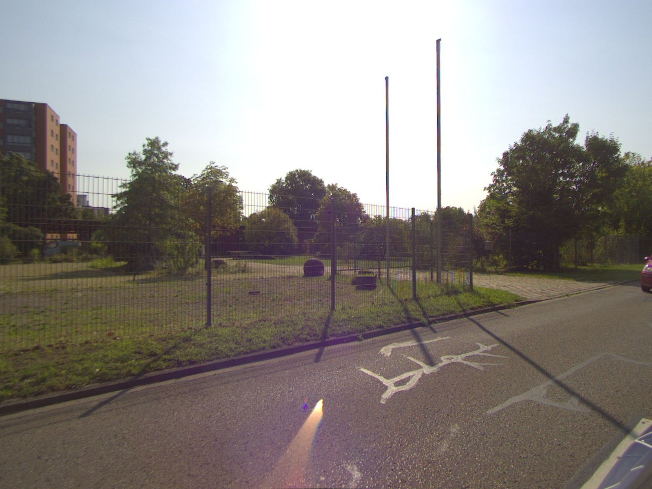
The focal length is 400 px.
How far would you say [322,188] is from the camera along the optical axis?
76.3m

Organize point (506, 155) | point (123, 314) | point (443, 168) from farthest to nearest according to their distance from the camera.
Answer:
point (506, 155) > point (443, 168) > point (123, 314)

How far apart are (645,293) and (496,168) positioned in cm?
1566

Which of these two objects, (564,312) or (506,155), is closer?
(564,312)

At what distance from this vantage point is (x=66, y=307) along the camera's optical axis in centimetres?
892

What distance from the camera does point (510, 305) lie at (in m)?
9.36

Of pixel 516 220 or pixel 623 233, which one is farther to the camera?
pixel 623 233

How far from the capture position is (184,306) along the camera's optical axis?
885cm

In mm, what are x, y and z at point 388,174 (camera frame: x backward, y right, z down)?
(-13429, 2094, -2230)

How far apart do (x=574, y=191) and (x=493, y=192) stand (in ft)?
14.6

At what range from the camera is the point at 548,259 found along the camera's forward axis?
69.3 feet

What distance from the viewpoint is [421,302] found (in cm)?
847

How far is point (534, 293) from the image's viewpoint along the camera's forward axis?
1142 cm

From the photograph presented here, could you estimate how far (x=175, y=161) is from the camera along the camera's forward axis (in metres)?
30.3

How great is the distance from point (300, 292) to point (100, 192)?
7083 mm

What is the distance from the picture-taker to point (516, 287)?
12925 millimetres

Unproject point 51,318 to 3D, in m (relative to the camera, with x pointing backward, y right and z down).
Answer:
(-7.53, -5.12, 1.33)

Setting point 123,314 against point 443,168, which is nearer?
point 123,314

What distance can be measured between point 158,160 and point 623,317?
2940 cm

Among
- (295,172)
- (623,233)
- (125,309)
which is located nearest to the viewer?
(125,309)

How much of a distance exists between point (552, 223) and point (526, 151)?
20.3 feet

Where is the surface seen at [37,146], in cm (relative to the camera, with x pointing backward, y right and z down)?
(-6946, -4990, -1638)

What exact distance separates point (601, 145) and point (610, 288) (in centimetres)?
1396
